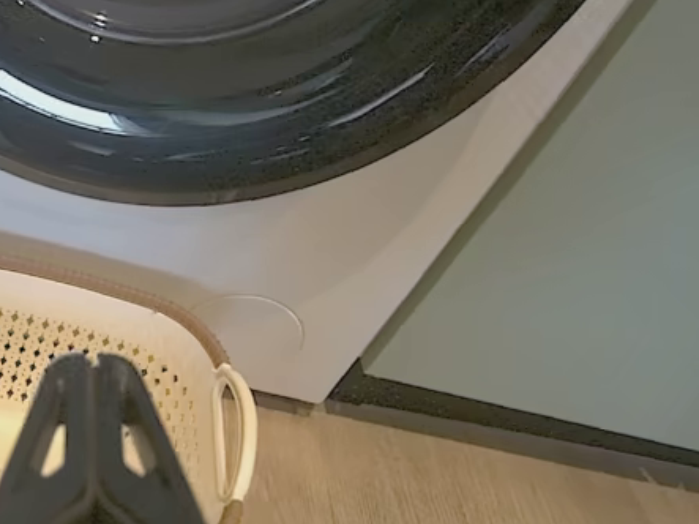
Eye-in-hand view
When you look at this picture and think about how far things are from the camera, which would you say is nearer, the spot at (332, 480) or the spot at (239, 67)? The spot at (239, 67)
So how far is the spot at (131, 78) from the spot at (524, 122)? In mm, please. 255 millimetres
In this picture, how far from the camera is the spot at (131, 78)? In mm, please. 457 millimetres
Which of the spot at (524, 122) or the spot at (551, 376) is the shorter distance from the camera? The spot at (524, 122)
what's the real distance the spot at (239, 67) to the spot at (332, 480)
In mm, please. 406 millimetres
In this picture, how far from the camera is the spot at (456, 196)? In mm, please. 590 millimetres
